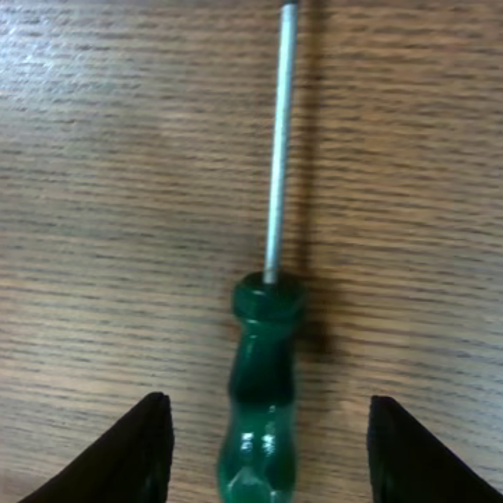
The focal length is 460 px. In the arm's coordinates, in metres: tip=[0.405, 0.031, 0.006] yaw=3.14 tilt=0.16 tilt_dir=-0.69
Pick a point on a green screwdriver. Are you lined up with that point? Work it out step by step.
Green screwdriver: pixel (257, 454)
Spot straight below the gripper: (272, 406)
Offset right in the picture: about -0.003 m
Offset up in the picture: about -0.012 m
Picture right, in the arm's axes = (cos(yaw), sin(yaw)) = (cos(3.14), sin(3.14)) = (-1.000, 0.002)
Picture up, in the arm's axes = (-sin(yaw), cos(yaw)) = (-0.002, -1.000)
Move = offset right * picture right + offset up * picture up = -0.003 * (-1.000, 0.002) + (-0.012) * (-0.002, -1.000) = (0.003, 0.012) m
Goal = tip + move = (0.405, 0.031) + (0.003, 0.012) = (0.408, 0.043) m
Distance to move = sqrt(0.003^2 + 0.012^2) = 0.012 m
Lined up (within 0.02 m)? 0.012 < 0.02, so yes
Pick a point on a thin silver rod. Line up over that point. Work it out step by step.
Thin silver rod: pixel (285, 23)
Spot straight below the gripper: (272, 406)
Offset right in the picture: about 0.001 m
Offset up in the picture: about 0.076 m
Picture right, in the arm's axes = (cos(yaw), sin(yaw)) = (cos(3.14), sin(3.14)) = (-1.000, 0.002)
Picture up, in the arm's axes = (-sin(yaw), cos(yaw)) = (-0.002, -1.000)
Move = offset right * picture right + offset up * picture up = 0.001 * (-1.000, 0.002) + 0.076 * (-0.002, -1.000) = (-0.001, -0.076) m
Goal = tip + move = (0.405, 0.031) + (-0.001, -0.076) = (0.404, -0.045) m
Distance to move = sqrt((-0.001)^2 + (-0.076)^2) = 0.076 m
Lined up already (within 0.02 m)? 0.076 >= 0.02, so no
